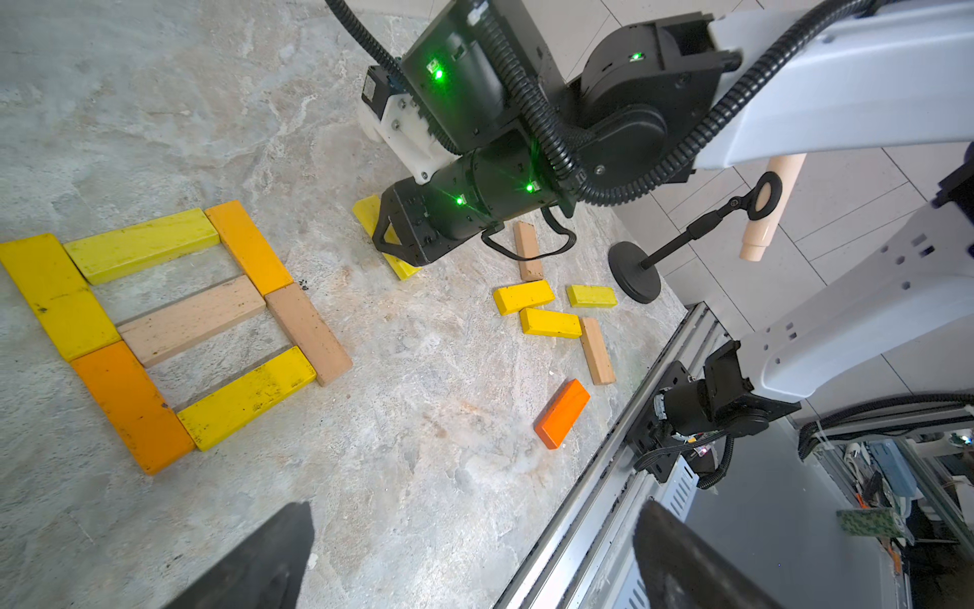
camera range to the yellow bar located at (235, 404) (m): 0.250
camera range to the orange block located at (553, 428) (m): 0.379
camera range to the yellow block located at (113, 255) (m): 0.253
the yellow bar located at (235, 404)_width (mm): 31
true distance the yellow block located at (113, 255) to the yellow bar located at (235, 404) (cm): 14.0
